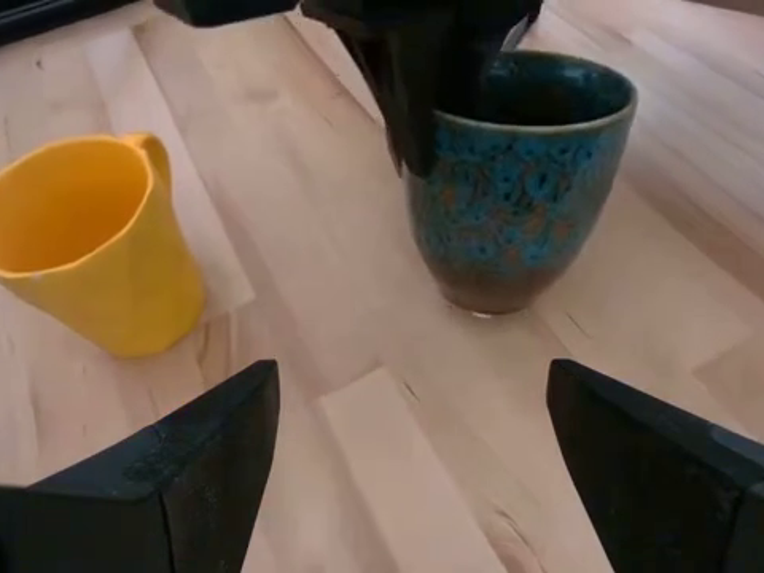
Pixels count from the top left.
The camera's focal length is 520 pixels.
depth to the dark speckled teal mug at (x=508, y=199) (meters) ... 0.211
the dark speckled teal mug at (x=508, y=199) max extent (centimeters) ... 12.9
